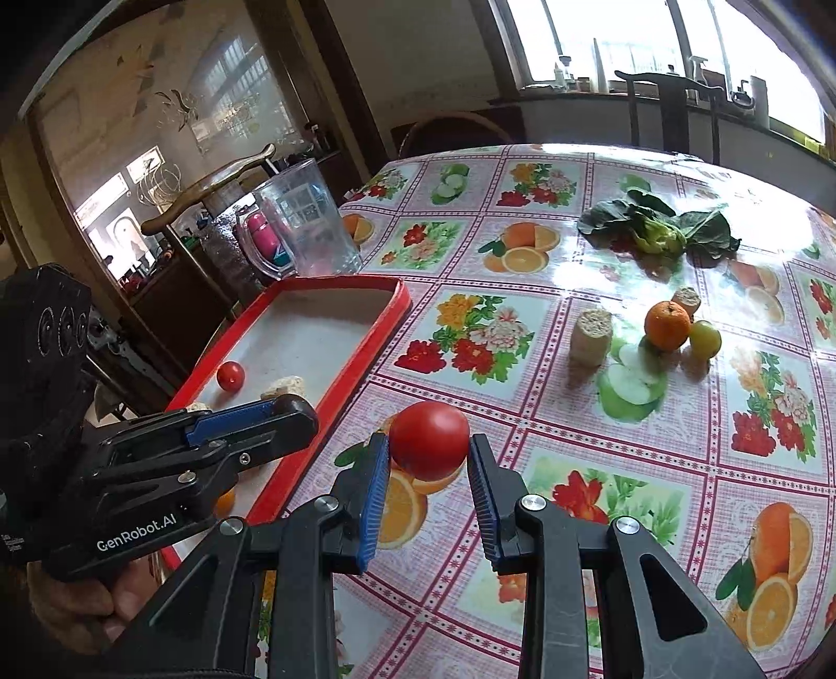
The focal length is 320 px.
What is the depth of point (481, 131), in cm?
131.4
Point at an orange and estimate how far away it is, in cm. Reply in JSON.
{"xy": [666, 322], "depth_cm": 16.7}
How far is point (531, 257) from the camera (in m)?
0.29
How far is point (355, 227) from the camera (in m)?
0.42
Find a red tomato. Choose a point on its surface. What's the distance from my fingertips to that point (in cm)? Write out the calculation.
Where the fingertips would meet: at (428, 448), depth ≈ 12.9 cm
Red tomato: at (428, 434), depth ≈ 11.2 cm
Forward = object depth - fingertip depth = 11.2 - 12.9 = -1.7 cm
Right of the fingertips ≈ 0.0 cm
Down from the fingertips ≈ -1.0 cm
Straight-line distance = sqrt(forward^2 + right^2 + down^2) = sqrt((-1.7)^2 + 0.0^2 + (-1.0)^2) = 2.0 cm
